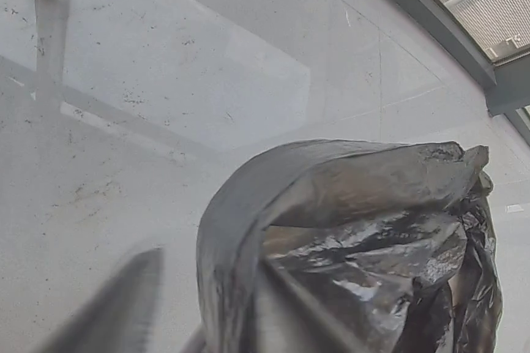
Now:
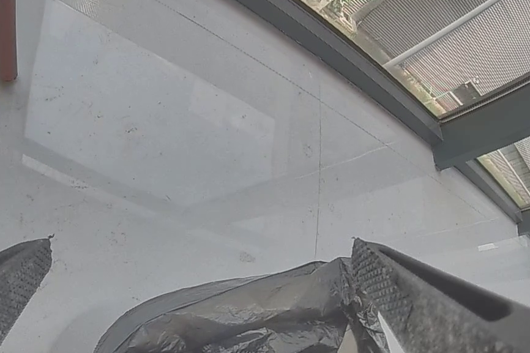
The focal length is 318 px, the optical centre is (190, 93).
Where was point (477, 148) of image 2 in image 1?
[526, 96]
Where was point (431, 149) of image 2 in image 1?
[484, 93]
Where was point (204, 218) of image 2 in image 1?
[267, 141]
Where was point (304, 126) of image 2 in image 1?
[364, 53]
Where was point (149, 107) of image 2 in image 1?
[205, 20]
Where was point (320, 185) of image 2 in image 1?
[381, 116]
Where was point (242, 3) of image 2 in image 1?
out of view
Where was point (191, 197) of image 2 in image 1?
[253, 118]
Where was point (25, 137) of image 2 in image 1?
[72, 48]
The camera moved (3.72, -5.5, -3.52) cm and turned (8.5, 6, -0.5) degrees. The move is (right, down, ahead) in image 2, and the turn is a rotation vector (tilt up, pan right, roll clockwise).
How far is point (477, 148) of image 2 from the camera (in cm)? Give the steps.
Match in image 1: (526, 96)
Lens distortion: too large to triangulate
Estimated depth ≈ 78.1 cm
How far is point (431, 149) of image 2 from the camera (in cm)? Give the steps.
Match in image 1: (484, 93)
Lens distortion: too large to triangulate
Estimated depth ≈ 90.3 cm
